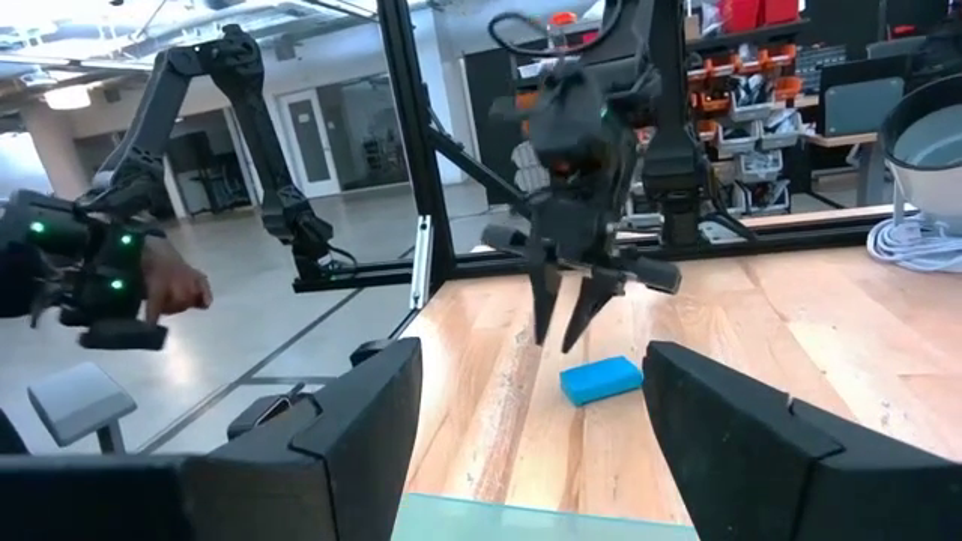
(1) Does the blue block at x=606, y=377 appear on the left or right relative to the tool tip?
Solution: right
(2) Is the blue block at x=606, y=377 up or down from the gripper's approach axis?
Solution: down
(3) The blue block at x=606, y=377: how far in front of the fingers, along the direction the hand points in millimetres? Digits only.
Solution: 259
